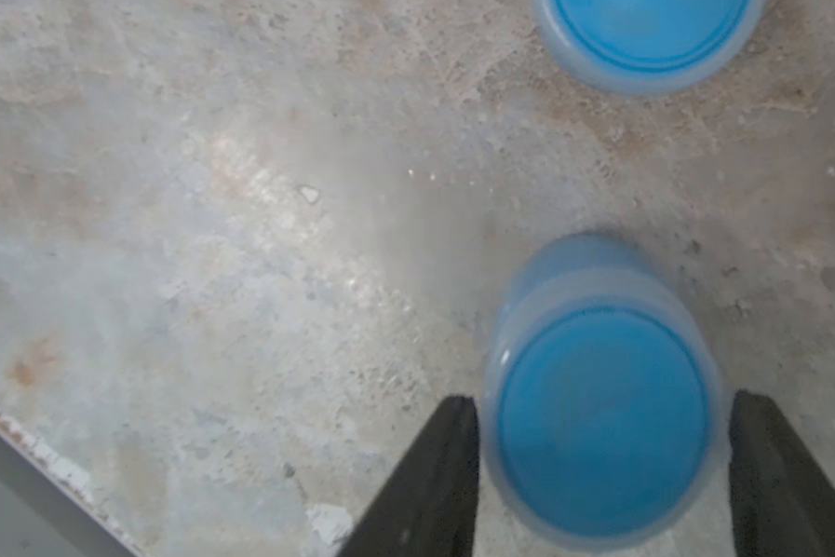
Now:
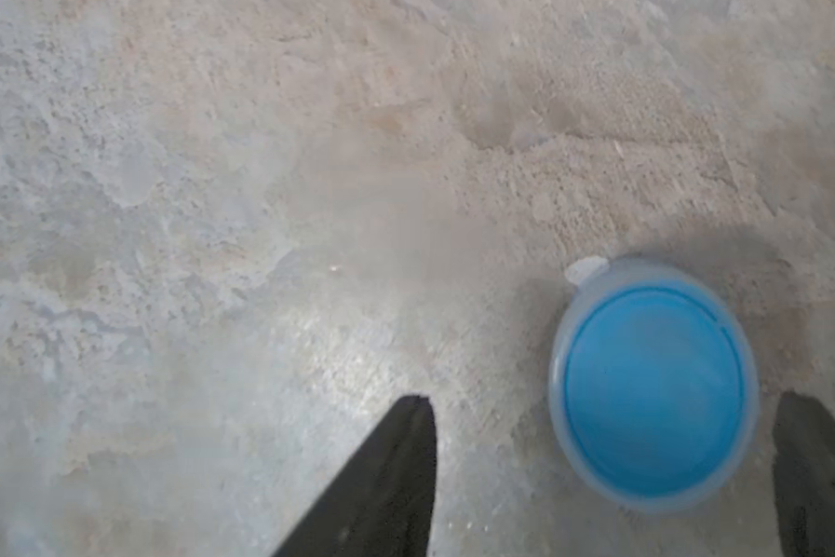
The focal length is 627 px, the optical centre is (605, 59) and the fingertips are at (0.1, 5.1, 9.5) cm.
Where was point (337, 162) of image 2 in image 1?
out of view
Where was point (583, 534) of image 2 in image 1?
[556, 187]
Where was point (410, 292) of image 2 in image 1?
out of view
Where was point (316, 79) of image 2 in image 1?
out of view
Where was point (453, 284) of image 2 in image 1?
out of view
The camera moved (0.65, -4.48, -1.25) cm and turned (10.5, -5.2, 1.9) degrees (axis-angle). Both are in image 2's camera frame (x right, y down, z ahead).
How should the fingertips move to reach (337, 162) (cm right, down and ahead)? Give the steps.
Same point in image 1: out of view, so can't triangulate
Depth ≈ 14.0 cm
Right of the camera ≈ -6.0 cm
Down from the camera ≈ 2.1 cm
Offset = (right, down, depth) - fingertips = (-6.0, 2.1, 14.0) - (0.1, 5.1, 9.5) = (-6.1, -3.0, 4.5) cm
Would closing now pinch that exact spot? no
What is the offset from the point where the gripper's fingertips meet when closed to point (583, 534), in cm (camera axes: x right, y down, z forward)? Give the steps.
Same point in image 1: (556, 187)
Lens distortion: small, but non-square pixels can throw off triangulation
Depth ≈ 12.4 cm
Right of the camera ≈ -0.4 cm
Down from the camera ≈ 8.7 cm
Offset = (right, down, depth) - fingertips = (-0.4, 8.7, 12.4) - (0.1, 5.1, 9.5) = (-0.5, 3.6, 2.9) cm
Would closing now pinch that exact spot? no
